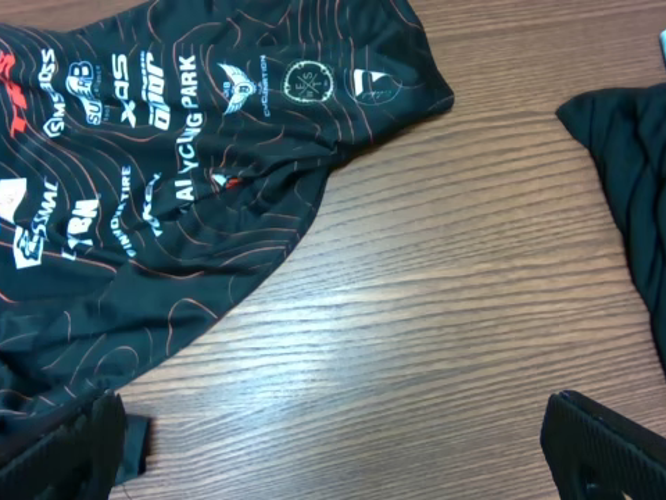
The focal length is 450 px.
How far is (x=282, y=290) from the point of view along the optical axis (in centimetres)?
33.5

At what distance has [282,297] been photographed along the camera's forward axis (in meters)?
0.333

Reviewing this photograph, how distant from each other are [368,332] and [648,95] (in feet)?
0.924

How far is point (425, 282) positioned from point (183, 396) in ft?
0.628

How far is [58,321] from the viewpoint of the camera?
1.043ft

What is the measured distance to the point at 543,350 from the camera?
32.5cm

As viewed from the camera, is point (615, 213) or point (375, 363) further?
point (615, 213)

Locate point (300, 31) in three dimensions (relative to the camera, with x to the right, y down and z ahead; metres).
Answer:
(-0.028, -0.186, 0.381)

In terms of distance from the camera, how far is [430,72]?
1.233ft

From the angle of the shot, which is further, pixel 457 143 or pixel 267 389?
pixel 457 143

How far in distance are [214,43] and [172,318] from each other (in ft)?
0.752

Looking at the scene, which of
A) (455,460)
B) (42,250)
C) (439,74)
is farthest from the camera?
(439,74)

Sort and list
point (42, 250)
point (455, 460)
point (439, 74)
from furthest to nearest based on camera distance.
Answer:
1. point (439, 74)
2. point (42, 250)
3. point (455, 460)

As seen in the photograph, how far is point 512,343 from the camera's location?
326 millimetres

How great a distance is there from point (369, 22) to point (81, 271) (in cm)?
30.5

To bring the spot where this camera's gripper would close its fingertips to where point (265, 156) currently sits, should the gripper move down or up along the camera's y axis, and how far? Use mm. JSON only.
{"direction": "up", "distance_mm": 107}

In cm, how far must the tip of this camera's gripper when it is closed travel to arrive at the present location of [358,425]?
23.3

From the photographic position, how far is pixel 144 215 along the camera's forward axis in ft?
1.117

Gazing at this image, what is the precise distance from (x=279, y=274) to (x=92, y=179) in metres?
0.163

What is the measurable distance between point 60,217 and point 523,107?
1.248 feet

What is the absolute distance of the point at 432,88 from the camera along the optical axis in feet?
1.209

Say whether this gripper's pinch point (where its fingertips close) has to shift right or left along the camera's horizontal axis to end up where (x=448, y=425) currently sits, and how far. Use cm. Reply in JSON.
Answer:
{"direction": "right", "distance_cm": 8.0}

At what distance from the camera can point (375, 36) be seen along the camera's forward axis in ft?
1.239

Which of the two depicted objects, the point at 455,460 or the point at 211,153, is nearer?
the point at 455,460

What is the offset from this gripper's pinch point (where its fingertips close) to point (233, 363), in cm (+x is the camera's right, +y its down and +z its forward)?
(-7.0, 4.6, 22.6)

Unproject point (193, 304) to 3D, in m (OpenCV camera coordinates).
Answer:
(-0.102, 0.040, 0.329)

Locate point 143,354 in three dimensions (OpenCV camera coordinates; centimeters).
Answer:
(-13.5, 7.5, 31.9)
